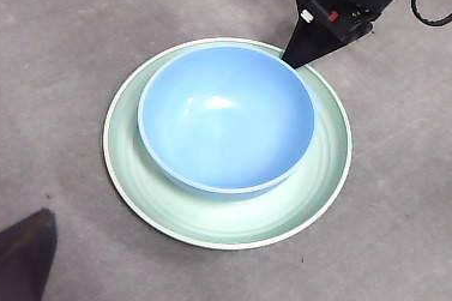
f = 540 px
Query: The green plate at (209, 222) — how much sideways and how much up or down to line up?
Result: 1.5 inches left / 6.5 inches down.
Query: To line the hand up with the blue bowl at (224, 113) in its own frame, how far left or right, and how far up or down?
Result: 1.3 inches left / 4.5 inches down.
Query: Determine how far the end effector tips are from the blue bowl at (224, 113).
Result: 14.0 inches.
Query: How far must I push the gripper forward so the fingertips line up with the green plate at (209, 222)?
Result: 9.6 inches.
